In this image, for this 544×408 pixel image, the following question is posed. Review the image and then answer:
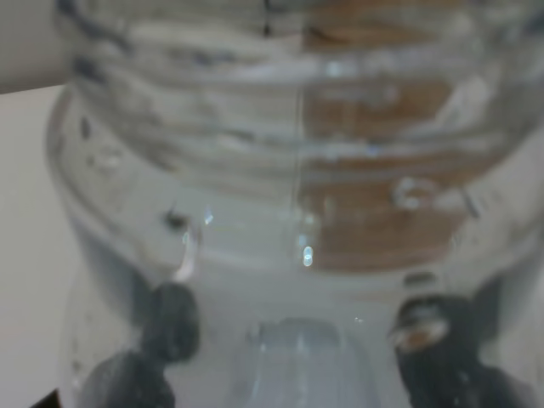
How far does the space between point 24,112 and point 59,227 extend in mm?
86

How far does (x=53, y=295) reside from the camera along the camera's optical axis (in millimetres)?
166

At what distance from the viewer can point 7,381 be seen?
14.2 cm

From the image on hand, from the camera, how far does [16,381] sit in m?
0.14

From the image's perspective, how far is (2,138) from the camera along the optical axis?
229 millimetres

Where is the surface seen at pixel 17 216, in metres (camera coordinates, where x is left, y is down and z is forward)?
(0.095, 0.003, 0.191)

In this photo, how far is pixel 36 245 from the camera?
0.595ft

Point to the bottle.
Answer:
[280,170]

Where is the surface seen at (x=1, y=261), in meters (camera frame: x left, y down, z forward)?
(0.092, 0.018, 0.175)

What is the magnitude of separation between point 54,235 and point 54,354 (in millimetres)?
52

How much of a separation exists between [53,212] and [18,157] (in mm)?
41

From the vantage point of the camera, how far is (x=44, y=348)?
0.493 ft

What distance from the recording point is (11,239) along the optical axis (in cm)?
18.3

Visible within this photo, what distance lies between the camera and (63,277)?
0.17 m
